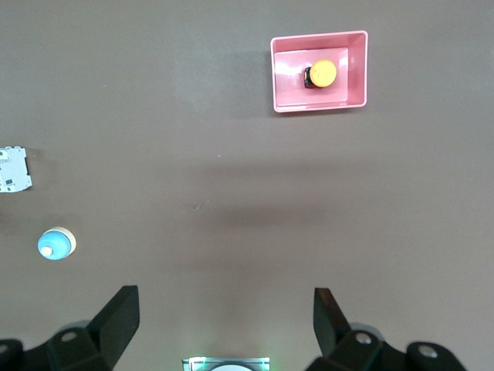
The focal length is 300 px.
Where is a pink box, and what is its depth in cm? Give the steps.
Pixel: (294, 53)
Edges: (273, 74), (366, 68)
Apparent size = √((366 - 273)² + (74 - 68)²) = 93 px
True size ≈ 15.2 cm
Distance from the camera = focal length × true size / apparent size = 300 × 15.2 / 93 = 49.0 cm
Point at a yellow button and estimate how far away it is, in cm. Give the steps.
Pixel: (323, 69)
Edges: (309, 73), (336, 73)
Apparent size = 336 - 309 = 27 px
True size ≈ 3.9 cm
Distance from the camera = focal length × true size / apparent size = 300 × 3.9 / 27 = 43.3 cm
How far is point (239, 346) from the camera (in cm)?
66.1
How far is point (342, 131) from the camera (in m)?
0.544
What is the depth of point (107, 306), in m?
0.127
